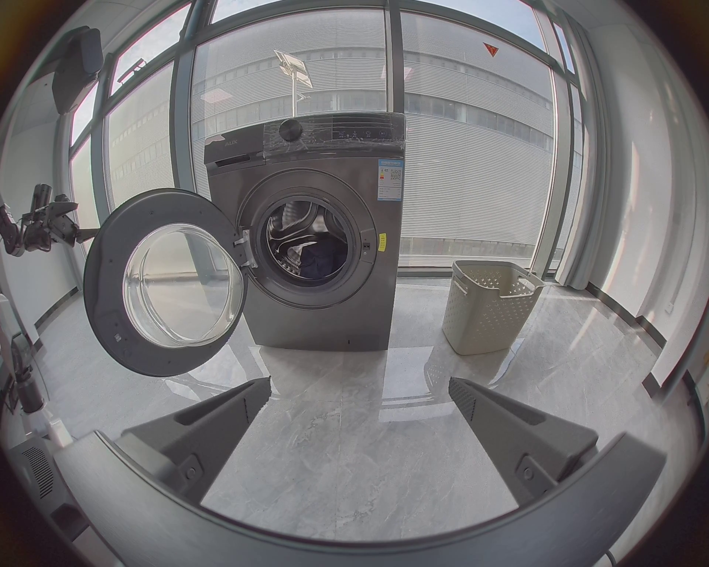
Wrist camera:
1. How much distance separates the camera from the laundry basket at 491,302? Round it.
60 centimeters
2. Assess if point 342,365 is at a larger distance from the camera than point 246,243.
yep
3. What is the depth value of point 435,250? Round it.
138 centimeters
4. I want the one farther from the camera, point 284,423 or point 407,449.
point 284,423
